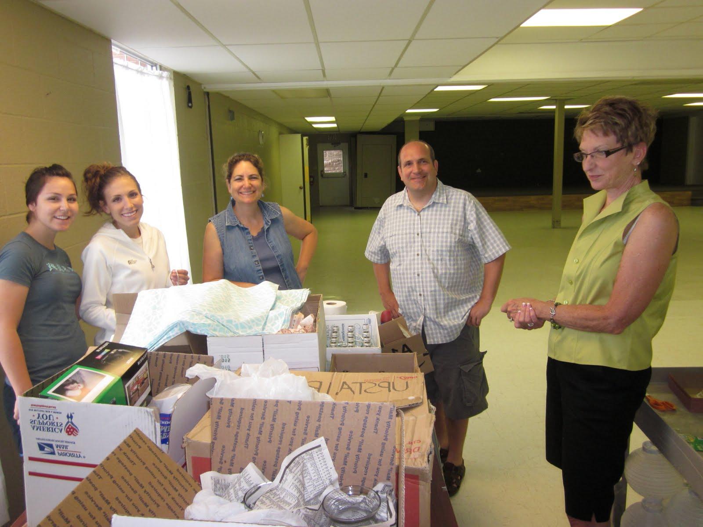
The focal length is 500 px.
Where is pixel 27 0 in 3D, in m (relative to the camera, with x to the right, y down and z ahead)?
(-1.54, -1.25, 2.37)

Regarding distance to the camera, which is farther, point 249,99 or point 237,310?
point 249,99

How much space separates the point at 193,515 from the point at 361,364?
78cm

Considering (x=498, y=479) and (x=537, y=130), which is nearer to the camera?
(x=498, y=479)

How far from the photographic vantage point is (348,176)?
55.7 feet

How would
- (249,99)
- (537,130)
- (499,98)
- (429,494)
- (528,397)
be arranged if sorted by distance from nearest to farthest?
(429,494) < (528,397) < (249,99) < (499,98) < (537,130)

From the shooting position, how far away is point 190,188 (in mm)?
4922

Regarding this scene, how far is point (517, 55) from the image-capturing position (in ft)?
19.2

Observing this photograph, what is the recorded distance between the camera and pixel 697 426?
1.37 metres

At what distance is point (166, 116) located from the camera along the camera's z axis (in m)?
4.28

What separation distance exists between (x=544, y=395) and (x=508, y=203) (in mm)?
11312

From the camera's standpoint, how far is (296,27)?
3.28 metres

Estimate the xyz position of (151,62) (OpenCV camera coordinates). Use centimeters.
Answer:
(-164, -165, 408)

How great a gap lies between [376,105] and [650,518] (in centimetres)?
729

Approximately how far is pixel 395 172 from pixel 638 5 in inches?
463

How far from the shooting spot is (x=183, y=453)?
109 centimetres

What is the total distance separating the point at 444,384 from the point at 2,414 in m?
1.89

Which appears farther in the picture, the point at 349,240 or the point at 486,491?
the point at 349,240

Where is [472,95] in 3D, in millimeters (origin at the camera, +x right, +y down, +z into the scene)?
(2012, -2811, 8305)

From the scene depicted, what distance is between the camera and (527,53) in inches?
229

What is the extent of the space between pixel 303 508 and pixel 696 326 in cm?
453

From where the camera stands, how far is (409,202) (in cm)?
224

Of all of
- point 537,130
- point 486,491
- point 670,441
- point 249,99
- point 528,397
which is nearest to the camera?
point 670,441
